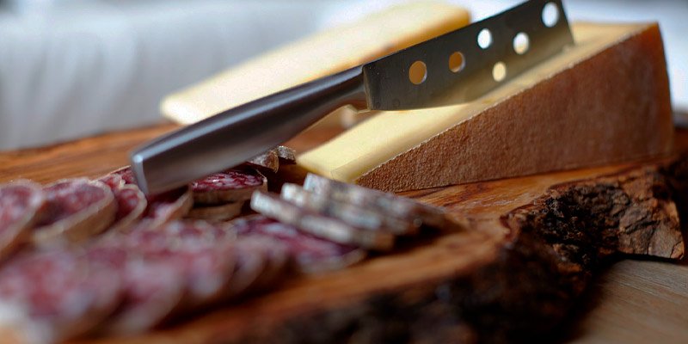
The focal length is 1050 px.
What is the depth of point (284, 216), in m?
0.363
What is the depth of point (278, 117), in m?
0.405
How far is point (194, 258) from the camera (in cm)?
32.6
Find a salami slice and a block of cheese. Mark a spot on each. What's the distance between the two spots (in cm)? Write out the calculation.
Salami slice: pixel (376, 201), depth ≈ 36.9 cm
Block of cheese: pixel (522, 121), depth ≈ 47.2 cm
Offset in the image plane ≈ 7.7 cm
Depth offset = 47.2 − 36.9 = 10.3 cm
Straight-line distance = √(offset in the image plane² + depth offset²) = √(7.7² + 10.3²) = 12.9 cm
